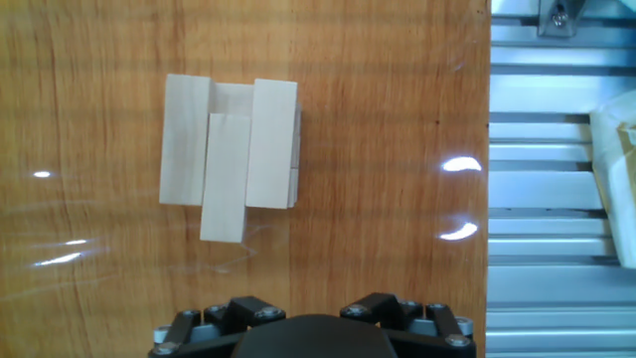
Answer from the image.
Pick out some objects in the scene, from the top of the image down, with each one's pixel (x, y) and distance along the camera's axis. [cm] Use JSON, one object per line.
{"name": "light wooden block", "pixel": [231, 98], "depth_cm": 27.2}
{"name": "light wooden block", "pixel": [189, 100], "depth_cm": 25.9}
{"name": "light wooden block", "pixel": [273, 114], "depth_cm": 26.0}
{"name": "light wooden block", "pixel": [294, 177], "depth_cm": 29.8}
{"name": "light wooden block", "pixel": [224, 212], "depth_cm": 26.2}

